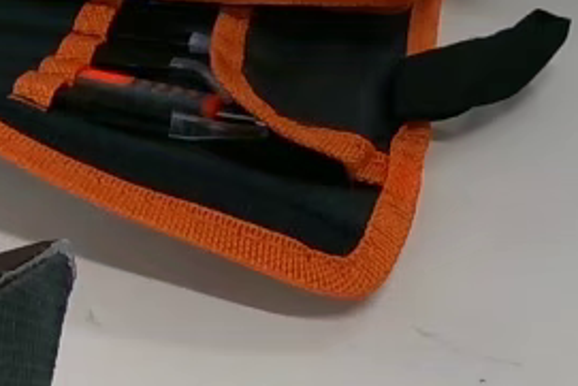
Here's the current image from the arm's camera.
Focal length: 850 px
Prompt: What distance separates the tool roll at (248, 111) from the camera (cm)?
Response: It's roughly 21 cm from the lens.

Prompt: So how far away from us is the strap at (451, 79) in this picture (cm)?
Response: Around 22 cm.

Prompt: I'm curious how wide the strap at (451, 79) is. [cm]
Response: My estimate is 2 cm.

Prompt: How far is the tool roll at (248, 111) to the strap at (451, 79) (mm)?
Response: Around 54 mm.

